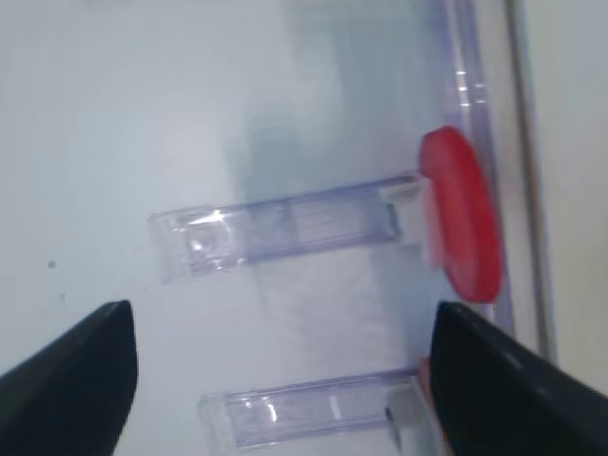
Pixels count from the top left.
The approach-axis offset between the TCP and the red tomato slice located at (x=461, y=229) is 9.0 cm.
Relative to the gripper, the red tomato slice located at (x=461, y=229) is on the right.
